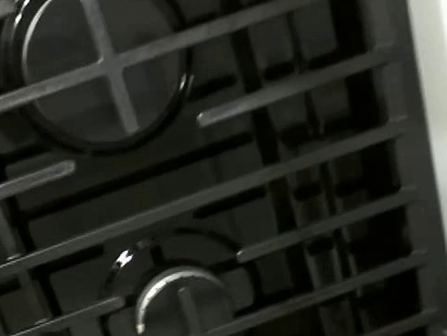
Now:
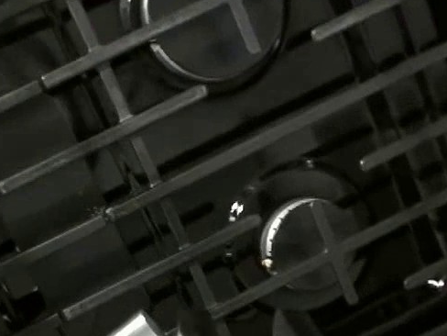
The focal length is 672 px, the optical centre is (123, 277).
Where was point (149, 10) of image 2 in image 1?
[28, 62]
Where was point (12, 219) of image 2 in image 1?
out of view
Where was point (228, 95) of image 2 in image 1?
[111, 160]
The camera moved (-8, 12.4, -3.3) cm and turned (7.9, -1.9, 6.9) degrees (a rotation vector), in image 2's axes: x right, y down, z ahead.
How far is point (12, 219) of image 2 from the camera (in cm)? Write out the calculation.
Same point in image 1: out of view, so can't triangulate
Estimated depth ≈ 49.8 cm
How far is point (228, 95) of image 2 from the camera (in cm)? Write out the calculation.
Same point in image 1: (111, 160)
Lens distortion: small
Corrected for the turn = (111, 160) rotated by (-7.9, 1.9, -6.9) degrees = (125, 255)
Parallax in y = 255 - 95 = 160 px
Pixels from centre = 255 - 277 = -22 px
Depth = (focal length · move down - pixels from centre · move ahead) / parallax = (672 · 12.4 - (-22) · (-3.3)) / 160 = (8332.8 - 72.6) / 160 = 8260.2 / 160 = 51.6 cm
